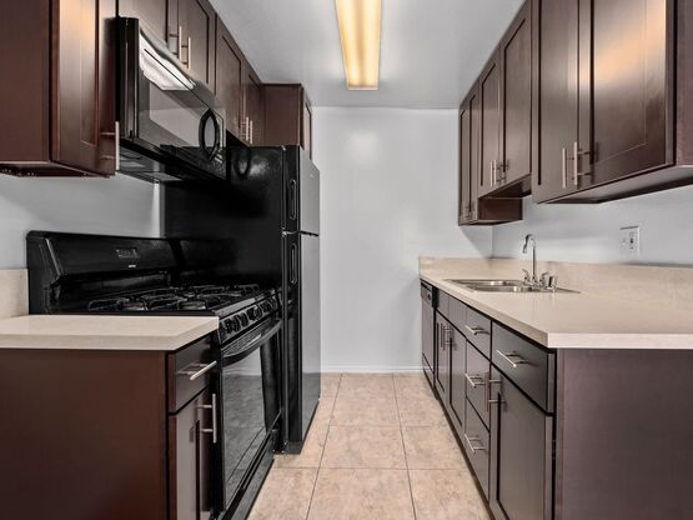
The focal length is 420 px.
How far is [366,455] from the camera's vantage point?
7.33 ft

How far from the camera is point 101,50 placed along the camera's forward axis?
1.33 metres

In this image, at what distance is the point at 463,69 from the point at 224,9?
1540mm

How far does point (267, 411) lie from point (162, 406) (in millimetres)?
951

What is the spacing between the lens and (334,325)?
3704 mm

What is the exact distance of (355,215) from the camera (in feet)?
12.0

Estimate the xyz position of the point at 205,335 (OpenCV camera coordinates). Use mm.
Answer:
(-442, 238, 1344)

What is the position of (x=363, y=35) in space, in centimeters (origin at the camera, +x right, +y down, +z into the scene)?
(10, -124, 232)

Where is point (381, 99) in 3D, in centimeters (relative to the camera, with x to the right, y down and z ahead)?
(29, -131, 342)

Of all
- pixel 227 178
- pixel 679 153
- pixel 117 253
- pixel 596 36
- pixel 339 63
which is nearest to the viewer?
pixel 679 153

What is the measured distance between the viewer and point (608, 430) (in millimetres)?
1063

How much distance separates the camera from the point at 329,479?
6.64 feet

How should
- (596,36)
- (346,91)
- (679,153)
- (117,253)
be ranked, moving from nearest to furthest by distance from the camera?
(679,153), (596,36), (117,253), (346,91)

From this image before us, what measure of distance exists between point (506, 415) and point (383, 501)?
2.56ft

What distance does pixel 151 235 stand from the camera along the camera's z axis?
2294 mm

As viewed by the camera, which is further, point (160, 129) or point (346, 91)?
point (346, 91)

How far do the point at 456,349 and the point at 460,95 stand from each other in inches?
81.9

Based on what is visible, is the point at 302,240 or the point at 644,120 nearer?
the point at 644,120

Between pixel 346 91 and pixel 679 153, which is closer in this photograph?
pixel 679 153

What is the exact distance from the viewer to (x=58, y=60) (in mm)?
1167

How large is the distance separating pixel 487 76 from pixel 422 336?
2070 mm

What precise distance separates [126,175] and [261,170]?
644mm

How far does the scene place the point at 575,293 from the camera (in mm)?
2071
